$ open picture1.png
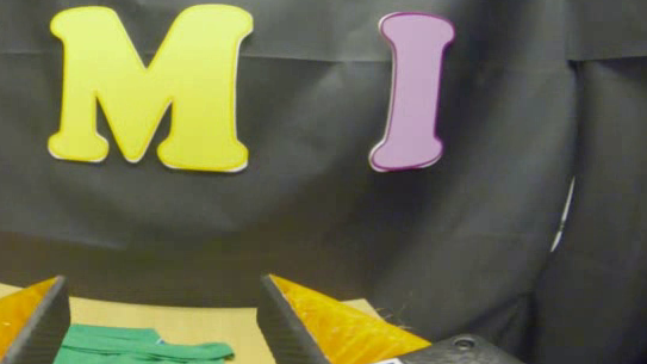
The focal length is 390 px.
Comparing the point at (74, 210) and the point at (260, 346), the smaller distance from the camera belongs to the point at (74, 210).
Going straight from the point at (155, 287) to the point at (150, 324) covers 8.7 cm.
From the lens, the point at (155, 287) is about 66.6 cm away.
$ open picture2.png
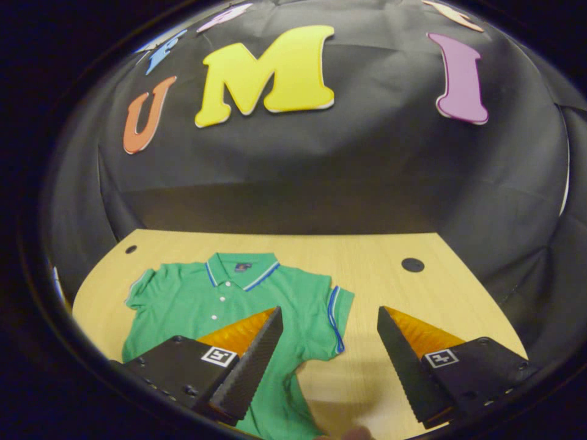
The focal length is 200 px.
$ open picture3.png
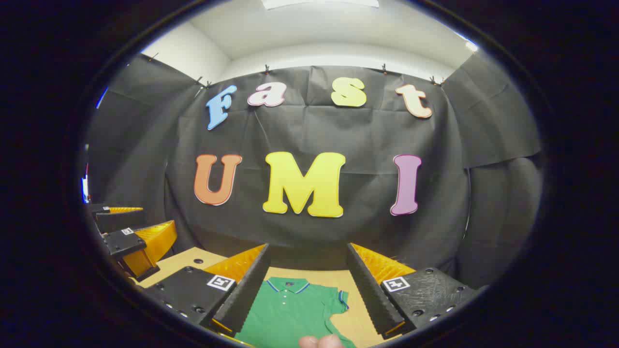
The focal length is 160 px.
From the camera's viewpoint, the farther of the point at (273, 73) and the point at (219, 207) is the point at (273, 73).
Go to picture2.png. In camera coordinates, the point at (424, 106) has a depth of 26.6 cm.
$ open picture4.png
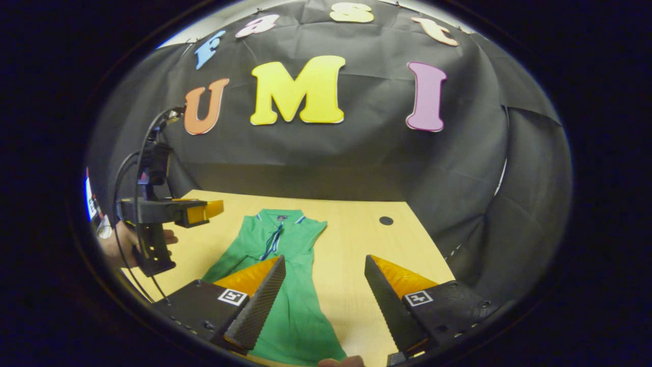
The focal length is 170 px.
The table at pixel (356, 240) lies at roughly 47.1 cm from the camera.
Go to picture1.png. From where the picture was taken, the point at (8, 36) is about 44.8 cm away.
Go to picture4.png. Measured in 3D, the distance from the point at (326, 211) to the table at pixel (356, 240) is 18.8 cm.
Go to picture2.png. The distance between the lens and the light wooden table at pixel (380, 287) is 32.1 cm.
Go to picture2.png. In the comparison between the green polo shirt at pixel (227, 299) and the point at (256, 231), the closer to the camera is the green polo shirt at pixel (227, 299).
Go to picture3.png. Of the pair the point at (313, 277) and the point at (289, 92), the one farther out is the point at (289, 92).
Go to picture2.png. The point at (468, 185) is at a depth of 33.6 cm.
